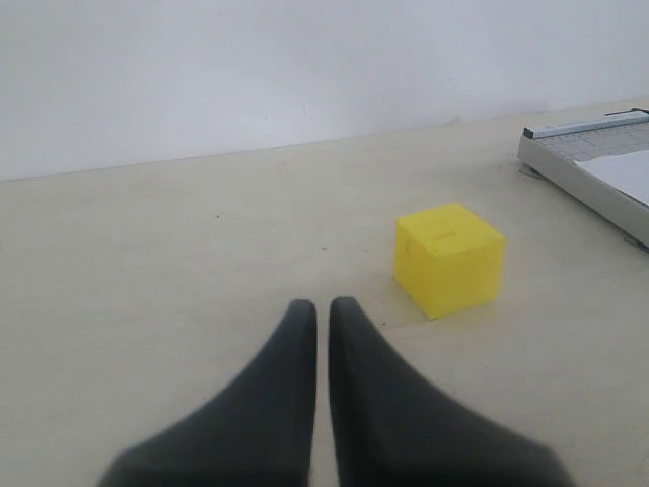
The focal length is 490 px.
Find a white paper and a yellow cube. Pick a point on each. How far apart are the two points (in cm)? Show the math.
White paper: at (625, 171), depth ≈ 50.2 cm
Yellow cube: at (447, 251), depth ≈ 36.2 cm
Offset across the image ≈ 22.8 cm
Depth offset = 50.2 − 36.2 = 14.0 cm
Straight-line distance = √(offset across the image² + depth offset²) = √(22.8² + 14.0²) = 26.8 cm
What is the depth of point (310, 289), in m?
0.415
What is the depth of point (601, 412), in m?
0.312
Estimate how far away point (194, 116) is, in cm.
63.3
